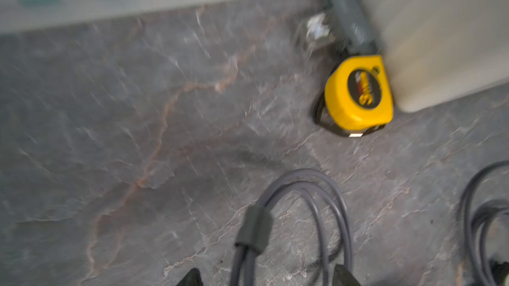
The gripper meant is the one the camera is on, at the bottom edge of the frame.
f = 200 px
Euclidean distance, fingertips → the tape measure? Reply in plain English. From the end effector fingertips to the tape measure it is 14.6 cm.
